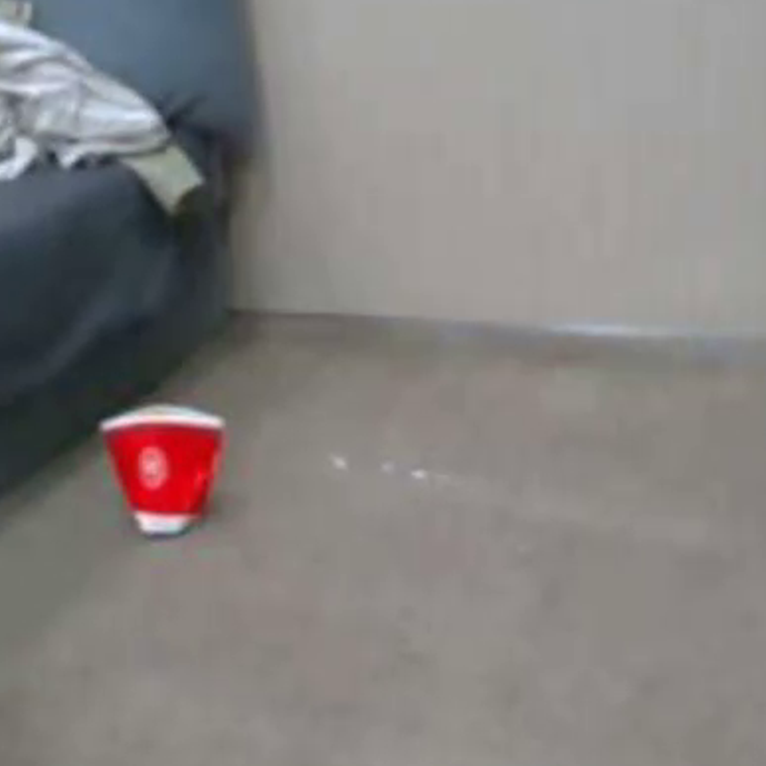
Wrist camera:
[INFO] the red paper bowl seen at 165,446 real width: 125 millimeters
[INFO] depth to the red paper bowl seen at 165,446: 1138 millimeters
